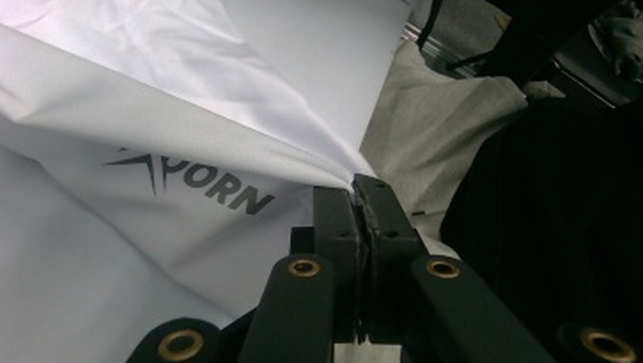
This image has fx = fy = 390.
[request] Let me know the depth of pixel column 255, row 156. Reply in plain English.
[reply] Maybe 122mm.
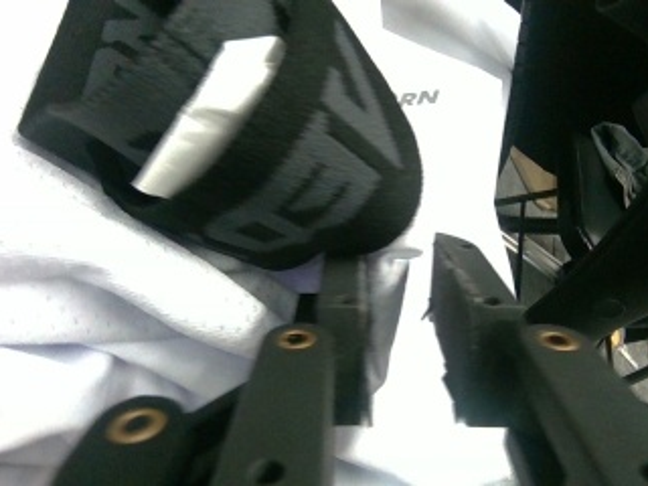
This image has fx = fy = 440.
[request] Let me know the depth of pixel column 227, row 158. Reply in plain English.
[reply] Maybe 89mm.
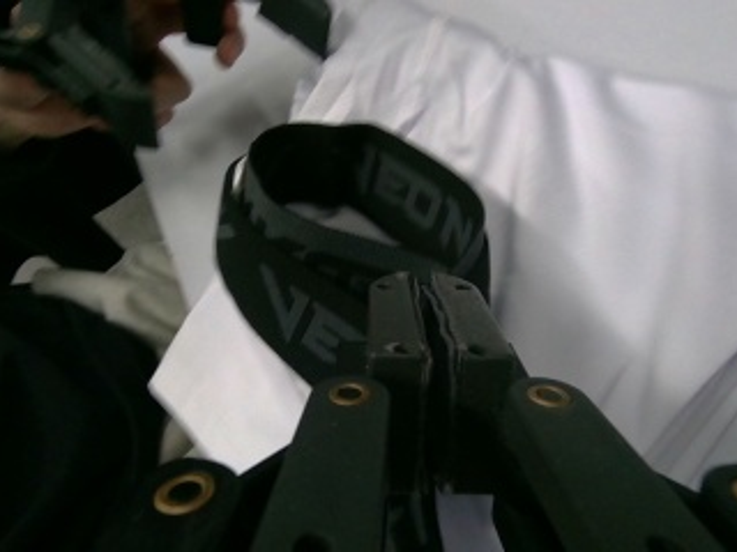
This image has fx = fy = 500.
[request] Let me know the depth of pixel column 411, row 334. Reply in plain English.
[reply] Maybe 82mm.
